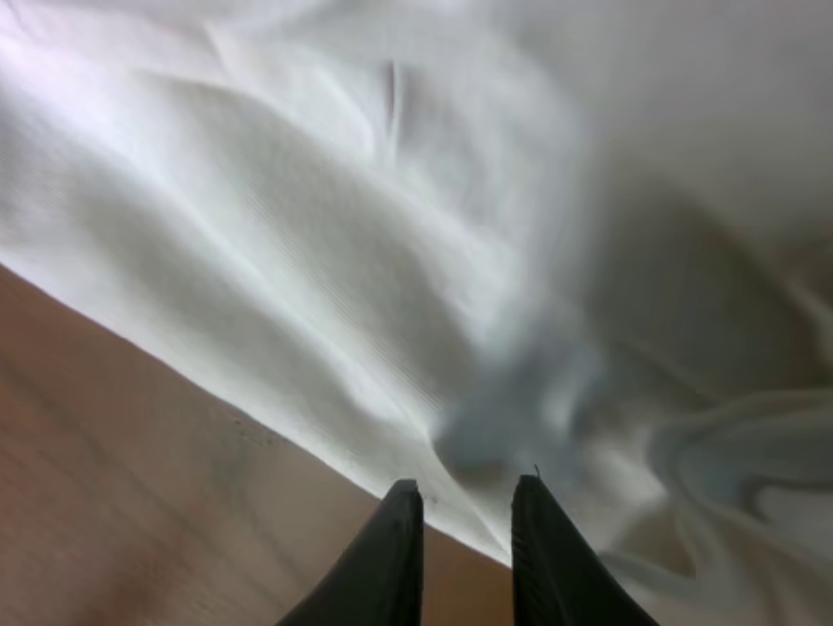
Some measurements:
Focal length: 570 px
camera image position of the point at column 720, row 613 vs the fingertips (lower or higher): Lower.
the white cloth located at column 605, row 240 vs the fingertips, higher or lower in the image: Higher.
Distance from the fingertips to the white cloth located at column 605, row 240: 2.0 inches.
